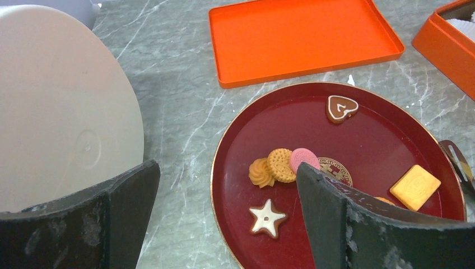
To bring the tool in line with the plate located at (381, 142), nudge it right.
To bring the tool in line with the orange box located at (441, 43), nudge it right.
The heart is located 276 millimeters from the end effector's fingertips.
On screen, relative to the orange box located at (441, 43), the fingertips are lower.
